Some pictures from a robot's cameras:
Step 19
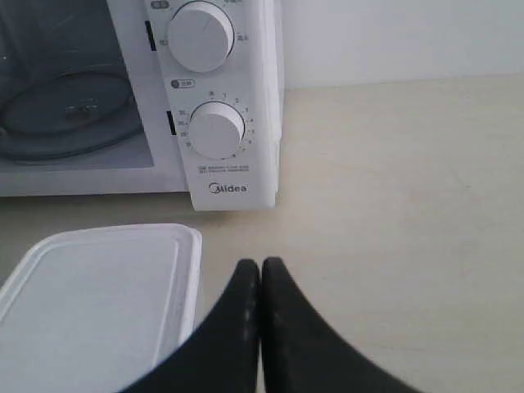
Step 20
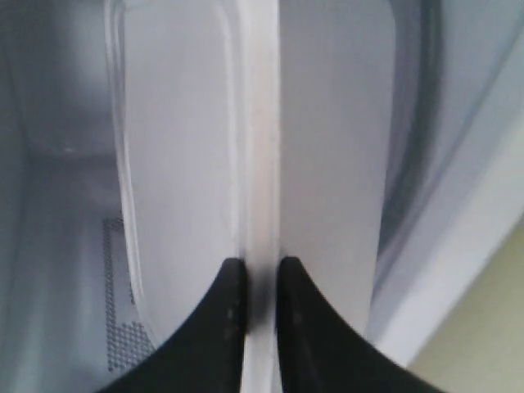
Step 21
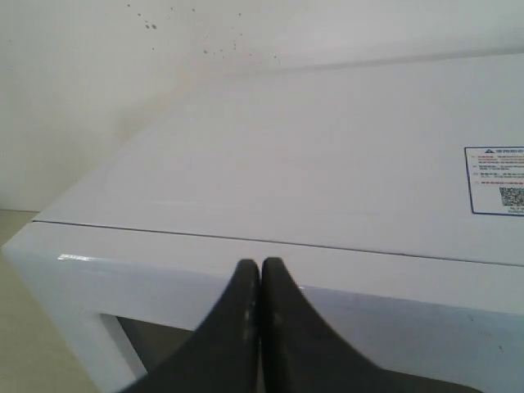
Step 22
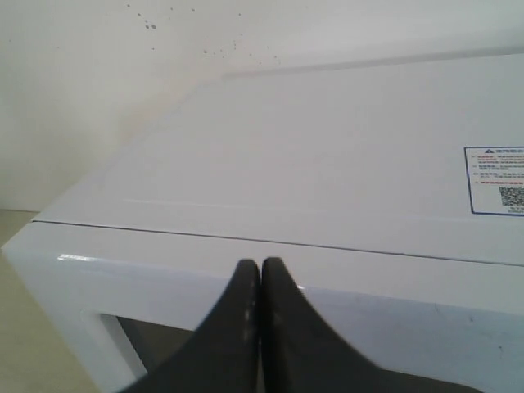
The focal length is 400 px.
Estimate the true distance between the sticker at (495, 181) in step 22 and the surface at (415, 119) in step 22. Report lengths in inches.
3.6 in
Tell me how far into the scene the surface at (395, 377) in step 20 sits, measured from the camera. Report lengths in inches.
2.5 in
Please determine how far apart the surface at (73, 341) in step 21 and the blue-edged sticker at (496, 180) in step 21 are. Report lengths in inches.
11.4 in
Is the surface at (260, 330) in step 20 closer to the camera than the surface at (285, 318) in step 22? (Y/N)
N
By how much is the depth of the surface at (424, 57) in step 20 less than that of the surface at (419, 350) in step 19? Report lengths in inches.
5.3 in
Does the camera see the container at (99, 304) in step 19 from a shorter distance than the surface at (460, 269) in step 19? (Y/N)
Y
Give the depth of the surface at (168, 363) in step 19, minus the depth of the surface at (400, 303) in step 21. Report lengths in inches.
-3.9 in
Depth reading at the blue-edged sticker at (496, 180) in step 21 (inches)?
8.3 in
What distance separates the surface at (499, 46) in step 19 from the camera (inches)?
24.6 in
